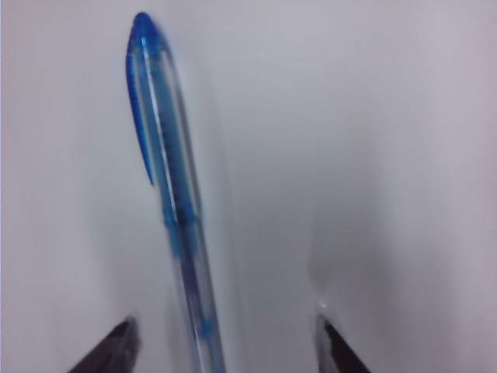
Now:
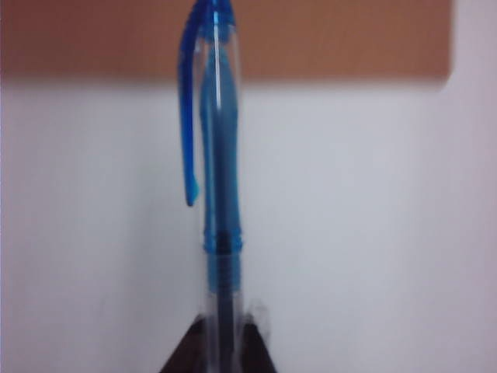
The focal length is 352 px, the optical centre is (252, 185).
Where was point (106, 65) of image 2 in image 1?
out of view
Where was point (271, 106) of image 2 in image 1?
out of view
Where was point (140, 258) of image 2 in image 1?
out of view
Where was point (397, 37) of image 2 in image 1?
out of view
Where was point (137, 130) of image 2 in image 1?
out of view
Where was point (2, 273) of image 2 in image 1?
out of view
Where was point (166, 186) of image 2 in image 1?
out of view
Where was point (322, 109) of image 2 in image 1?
out of view
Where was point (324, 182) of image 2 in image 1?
out of view
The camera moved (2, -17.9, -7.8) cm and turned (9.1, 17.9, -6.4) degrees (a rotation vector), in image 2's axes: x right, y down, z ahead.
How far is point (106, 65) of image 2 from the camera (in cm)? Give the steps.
Same point in image 1: out of view, so can't triangulate
Depth ≈ 18.6 cm
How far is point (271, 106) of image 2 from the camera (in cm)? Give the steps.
Same point in image 1: out of view, so can't triangulate
Depth ≈ 20.4 cm
